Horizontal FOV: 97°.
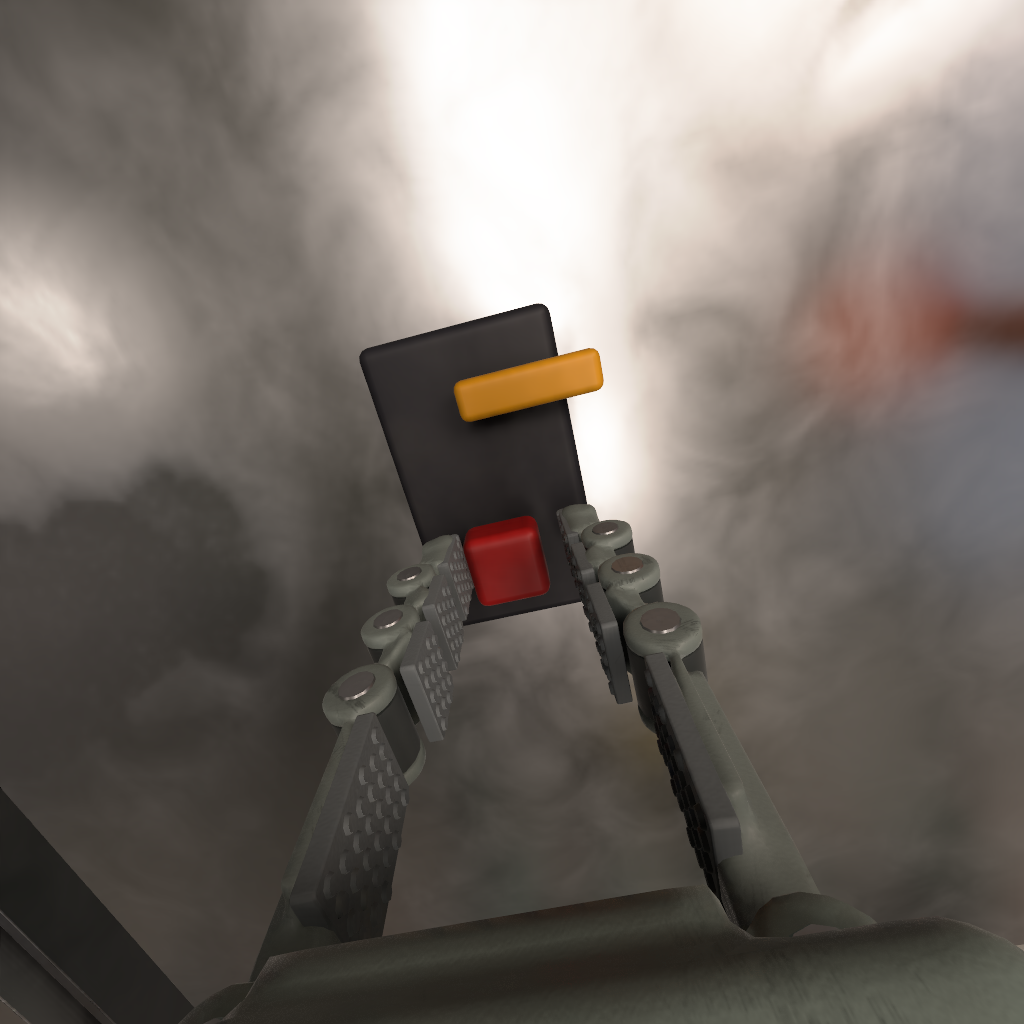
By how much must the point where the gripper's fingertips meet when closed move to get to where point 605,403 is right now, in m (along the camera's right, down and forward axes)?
(0.040, -0.068, 0.051)

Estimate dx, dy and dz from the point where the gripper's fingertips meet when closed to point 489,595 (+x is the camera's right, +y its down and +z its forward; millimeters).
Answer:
(-9, 10, 18)

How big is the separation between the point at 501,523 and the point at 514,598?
2.8cm

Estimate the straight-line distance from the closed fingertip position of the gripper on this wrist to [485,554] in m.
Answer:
0.017

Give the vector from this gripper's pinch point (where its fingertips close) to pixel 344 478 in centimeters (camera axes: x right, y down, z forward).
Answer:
(-7.9, -3.6, 6.2)

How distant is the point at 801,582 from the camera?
0.230 m

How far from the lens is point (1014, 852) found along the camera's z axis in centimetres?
30.2

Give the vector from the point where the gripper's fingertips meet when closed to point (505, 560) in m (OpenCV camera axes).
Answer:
(-0.003, -0.003, 0.013)

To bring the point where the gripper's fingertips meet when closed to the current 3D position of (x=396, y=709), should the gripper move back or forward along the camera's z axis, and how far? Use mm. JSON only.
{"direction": "back", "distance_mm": 55}

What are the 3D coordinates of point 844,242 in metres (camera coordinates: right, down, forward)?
(0.130, -0.105, 0.177)

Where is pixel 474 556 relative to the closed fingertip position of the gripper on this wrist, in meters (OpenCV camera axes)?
(-0.014, -0.004, 0.012)

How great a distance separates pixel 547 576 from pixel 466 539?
0.033m

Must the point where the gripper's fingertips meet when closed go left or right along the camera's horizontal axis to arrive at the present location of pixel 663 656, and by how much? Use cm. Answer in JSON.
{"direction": "right", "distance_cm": 2.6}

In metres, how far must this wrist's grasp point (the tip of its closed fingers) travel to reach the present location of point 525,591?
0.020

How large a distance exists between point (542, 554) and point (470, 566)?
26mm

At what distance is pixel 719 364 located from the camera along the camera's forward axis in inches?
7.61

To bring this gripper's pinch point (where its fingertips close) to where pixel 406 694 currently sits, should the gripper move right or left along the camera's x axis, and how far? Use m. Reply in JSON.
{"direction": "left", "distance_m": 0.026}

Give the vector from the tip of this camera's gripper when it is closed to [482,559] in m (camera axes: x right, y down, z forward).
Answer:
(-0.011, -0.003, 0.013)

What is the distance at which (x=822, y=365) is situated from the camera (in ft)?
0.635

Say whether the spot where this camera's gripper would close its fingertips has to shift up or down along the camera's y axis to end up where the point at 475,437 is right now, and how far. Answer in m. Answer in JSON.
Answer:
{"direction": "up", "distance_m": 0.048}
